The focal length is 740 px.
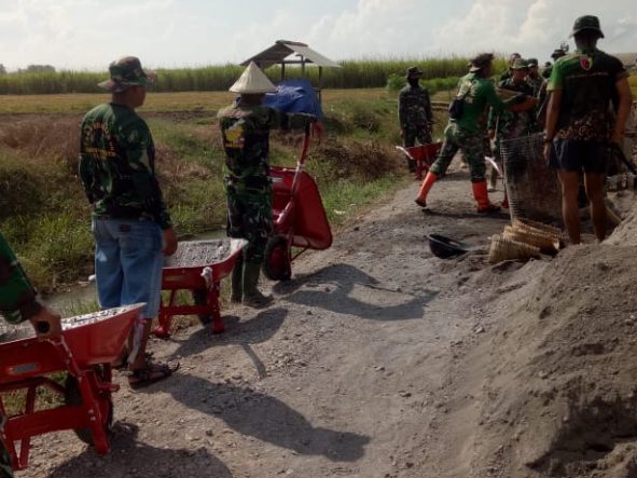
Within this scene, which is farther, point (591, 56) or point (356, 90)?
point (356, 90)

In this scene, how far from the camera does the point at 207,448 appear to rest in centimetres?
399

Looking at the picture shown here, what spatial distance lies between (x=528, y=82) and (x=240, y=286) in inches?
226

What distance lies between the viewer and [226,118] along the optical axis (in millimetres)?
6096

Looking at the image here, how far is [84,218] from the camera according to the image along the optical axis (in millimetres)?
12516

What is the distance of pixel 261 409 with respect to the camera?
4.41 metres

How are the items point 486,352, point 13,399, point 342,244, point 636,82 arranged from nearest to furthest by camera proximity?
point 486,352 → point 13,399 → point 342,244 → point 636,82

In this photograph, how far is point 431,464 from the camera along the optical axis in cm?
354

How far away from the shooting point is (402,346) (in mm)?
5034

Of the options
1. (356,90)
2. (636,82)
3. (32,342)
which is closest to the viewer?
(32,342)

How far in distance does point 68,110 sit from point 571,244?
2646 centimetres

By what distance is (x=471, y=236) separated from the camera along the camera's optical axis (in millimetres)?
8220

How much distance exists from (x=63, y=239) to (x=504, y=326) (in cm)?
827

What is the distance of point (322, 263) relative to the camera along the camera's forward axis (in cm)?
781

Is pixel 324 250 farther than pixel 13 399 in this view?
Yes

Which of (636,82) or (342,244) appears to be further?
(636,82)

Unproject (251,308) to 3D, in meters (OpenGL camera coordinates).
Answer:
(-0.58, -0.60, -6.43)

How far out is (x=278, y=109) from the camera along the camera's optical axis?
6.38 metres

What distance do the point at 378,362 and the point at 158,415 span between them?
1.43 meters

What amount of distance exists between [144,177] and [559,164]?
346 centimetres

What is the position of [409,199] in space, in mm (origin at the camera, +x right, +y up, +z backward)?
(1388, 613, -11330)

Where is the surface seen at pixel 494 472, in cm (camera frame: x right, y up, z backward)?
(76, -101, -321)

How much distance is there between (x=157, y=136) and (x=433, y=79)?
83.8 ft
